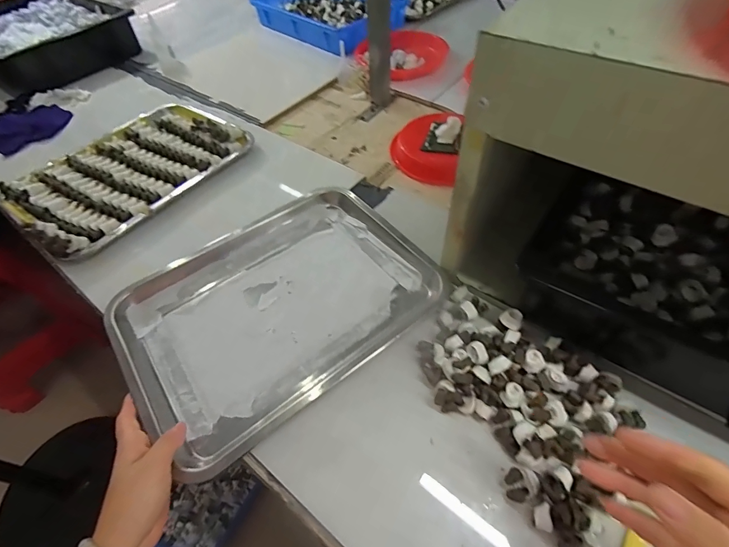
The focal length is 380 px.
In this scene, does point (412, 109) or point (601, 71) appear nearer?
point (601, 71)

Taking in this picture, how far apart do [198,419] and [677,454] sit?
38.7 centimetres

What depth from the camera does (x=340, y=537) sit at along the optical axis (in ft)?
1.061

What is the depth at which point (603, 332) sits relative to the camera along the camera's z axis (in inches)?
15.69

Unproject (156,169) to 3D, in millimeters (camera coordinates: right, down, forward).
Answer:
(-340, -170, 615)

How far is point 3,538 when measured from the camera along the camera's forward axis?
105.9cm

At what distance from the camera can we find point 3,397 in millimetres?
1158

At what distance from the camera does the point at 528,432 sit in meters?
0.332

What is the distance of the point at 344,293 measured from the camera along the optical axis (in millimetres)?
462

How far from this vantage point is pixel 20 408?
1201 millimetres

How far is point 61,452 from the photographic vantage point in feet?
3.744

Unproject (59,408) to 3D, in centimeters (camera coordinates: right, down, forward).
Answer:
(-102.8, 45.5, 126.7)

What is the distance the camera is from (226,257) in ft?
1.651

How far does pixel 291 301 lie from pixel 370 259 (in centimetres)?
11.5

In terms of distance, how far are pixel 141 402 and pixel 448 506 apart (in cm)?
31.1

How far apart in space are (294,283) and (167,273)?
6.35 inches

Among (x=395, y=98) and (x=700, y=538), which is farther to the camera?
(x=395, y=98)

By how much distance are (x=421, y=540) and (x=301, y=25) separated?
42.04 inches

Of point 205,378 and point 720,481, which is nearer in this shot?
point 720,481

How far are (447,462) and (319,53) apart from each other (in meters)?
1.002

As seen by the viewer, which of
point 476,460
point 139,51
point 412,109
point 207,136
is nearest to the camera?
point 476,460

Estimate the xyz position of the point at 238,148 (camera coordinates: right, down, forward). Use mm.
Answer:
(-217, -214, 644)

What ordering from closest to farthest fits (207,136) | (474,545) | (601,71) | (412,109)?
(601,71), (474,545), (207,136), (412,109)
